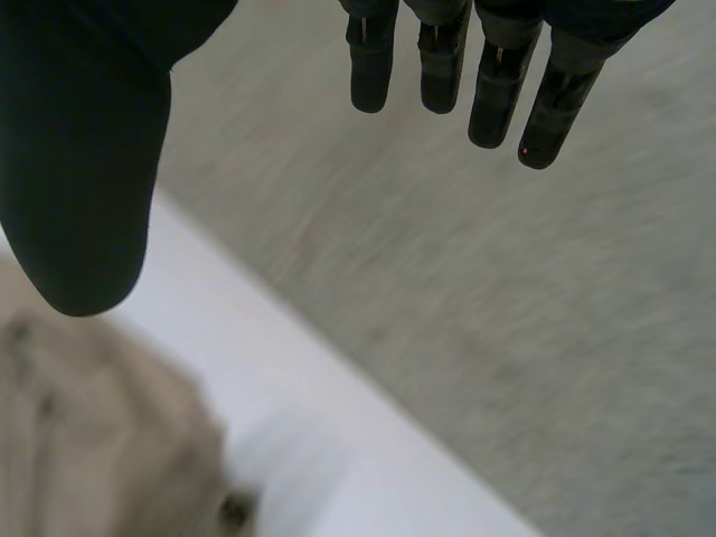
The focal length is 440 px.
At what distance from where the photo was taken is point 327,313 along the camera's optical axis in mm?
733

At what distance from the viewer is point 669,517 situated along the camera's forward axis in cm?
58.8

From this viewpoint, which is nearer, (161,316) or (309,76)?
(161,316)

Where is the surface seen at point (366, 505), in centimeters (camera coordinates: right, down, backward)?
(1.4, 26.7, -48.6)

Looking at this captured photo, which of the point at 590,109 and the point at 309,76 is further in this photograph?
the point at 309,76

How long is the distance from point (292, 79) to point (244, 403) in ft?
1.663

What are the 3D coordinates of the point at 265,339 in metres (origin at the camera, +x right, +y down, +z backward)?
(-0.127, 0.108, -0.637)

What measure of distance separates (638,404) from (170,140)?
2.832 feet

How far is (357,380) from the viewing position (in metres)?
0.696

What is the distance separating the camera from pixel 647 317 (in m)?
0.577

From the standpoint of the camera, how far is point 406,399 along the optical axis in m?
0.700

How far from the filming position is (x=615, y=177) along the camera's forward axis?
0.574m

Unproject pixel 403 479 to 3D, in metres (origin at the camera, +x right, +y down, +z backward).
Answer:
(0.063, 0.273, -0.558)

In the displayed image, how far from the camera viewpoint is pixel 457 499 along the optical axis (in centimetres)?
59.3

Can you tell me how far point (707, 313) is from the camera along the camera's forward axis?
1.814 ft

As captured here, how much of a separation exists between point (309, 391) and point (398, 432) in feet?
0.505

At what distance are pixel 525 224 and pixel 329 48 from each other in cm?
40.4

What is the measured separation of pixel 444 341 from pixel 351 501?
0.910ft

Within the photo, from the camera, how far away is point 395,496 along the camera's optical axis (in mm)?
522

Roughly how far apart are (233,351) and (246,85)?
0.453m

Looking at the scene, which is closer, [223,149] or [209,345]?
[209,345]
